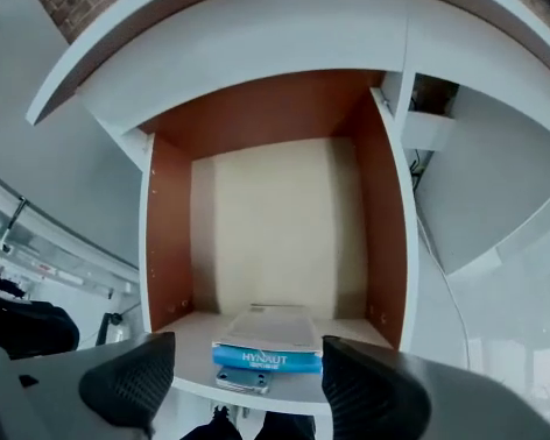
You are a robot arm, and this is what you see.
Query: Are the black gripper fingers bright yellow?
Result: No, the gripper fingers are black.
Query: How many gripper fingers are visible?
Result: Two gripper fingers are visible.
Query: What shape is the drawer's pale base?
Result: Roughly rectangular
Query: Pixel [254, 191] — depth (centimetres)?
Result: 27.4 cm
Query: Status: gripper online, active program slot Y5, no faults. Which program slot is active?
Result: The active program slot is Y5.
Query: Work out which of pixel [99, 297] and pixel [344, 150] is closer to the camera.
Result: pixel [344, 150]
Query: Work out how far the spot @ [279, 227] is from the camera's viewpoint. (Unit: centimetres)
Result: 26.1 cm
